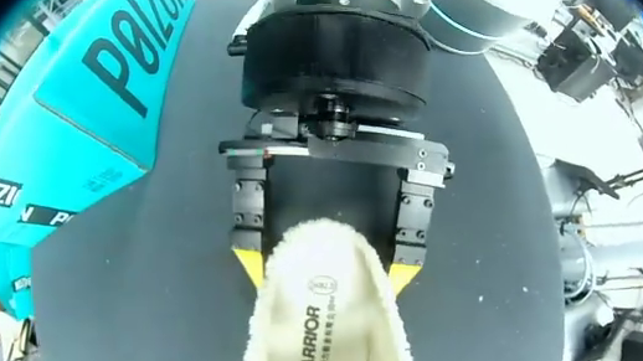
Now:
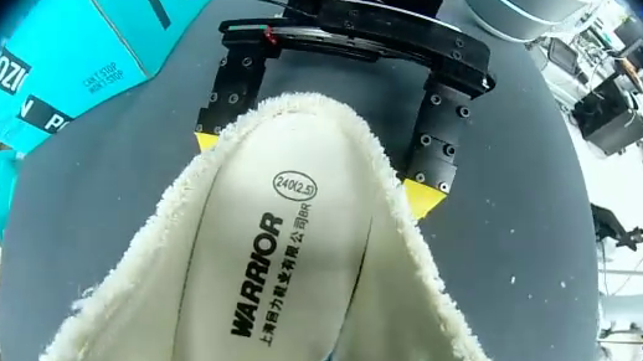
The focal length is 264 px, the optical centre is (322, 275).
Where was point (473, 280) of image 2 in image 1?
[451, 309]
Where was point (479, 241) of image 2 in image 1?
[454, 278]
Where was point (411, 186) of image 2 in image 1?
[395, 268]
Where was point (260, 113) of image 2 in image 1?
[289, 243]
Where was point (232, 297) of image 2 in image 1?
[298, 358]
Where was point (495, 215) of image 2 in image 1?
[465, 253]
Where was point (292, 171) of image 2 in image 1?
[320, 276]
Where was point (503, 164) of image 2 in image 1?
[470, 204]
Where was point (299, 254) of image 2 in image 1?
[333, 330]
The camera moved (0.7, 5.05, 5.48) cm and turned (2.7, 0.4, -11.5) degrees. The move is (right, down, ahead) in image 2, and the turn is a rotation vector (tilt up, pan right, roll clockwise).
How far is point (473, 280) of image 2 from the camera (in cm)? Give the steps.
In image 1: (451, 309)
Lens distortion: too large to triangulate
Depth by eye ≈ 12.7 cm
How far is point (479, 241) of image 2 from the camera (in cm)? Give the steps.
In image 1: (454, 278)
Lens distortion: too large to triangulate
Depth by eye ≈ 12.9 cm
